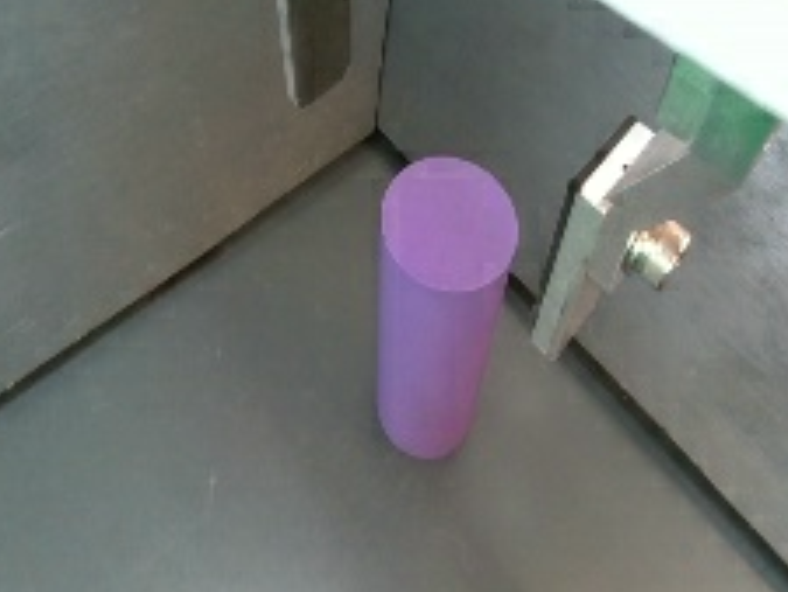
1. Edge to edge, how wide is the purple peg?
4 cm
2. the depth at the purple peg?
19 cm
